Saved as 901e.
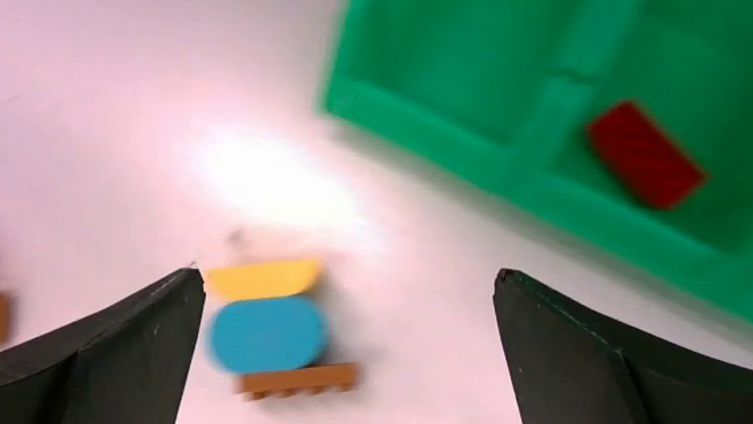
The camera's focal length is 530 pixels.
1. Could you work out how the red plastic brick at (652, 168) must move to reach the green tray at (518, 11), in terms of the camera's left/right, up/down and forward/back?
5.7 cm left, 10.8 cm up, 5.6 cm forward
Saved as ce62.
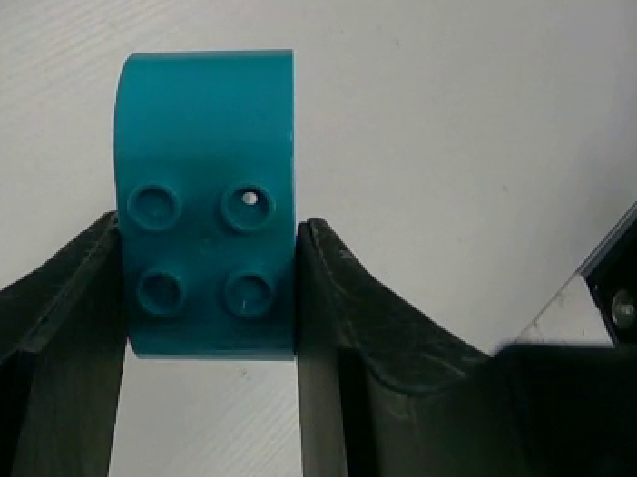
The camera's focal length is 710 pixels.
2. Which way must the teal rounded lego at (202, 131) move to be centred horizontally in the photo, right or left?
right
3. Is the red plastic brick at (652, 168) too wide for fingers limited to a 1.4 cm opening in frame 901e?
yes
